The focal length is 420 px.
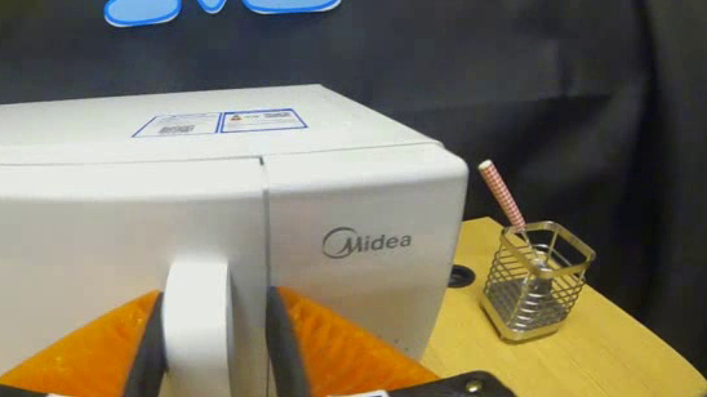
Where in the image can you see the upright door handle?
[200,362]

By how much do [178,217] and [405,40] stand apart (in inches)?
20.53

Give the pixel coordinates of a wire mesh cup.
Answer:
(534, 279)

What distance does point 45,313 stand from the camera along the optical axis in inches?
5.32

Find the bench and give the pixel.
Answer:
(582, 382)

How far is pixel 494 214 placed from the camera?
664 mm

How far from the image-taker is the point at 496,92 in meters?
0.587

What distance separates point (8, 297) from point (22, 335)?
2.4 centimetres

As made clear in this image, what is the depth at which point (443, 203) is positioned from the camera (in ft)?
0.536

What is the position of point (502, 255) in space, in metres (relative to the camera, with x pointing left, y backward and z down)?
(-0.159, -0.423, 0.072)

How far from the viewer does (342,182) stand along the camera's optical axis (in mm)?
146

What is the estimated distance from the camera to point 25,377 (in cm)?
7.9

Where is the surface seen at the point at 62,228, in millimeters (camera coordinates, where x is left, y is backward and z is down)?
(101, -125, 17)

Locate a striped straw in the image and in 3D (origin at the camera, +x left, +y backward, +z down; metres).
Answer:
[502,193], at (-0.153, -0.412, 0.001)

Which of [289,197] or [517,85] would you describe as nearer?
[289,197]

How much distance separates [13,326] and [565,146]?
0.693 meters

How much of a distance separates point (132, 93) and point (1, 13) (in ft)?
0.880

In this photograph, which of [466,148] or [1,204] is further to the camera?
[466,148]

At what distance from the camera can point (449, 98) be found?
23.13 inches

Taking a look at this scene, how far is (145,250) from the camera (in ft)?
0.446

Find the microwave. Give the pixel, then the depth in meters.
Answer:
(105, 227), 0.129 meters

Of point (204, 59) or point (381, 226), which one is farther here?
point (204, 59)
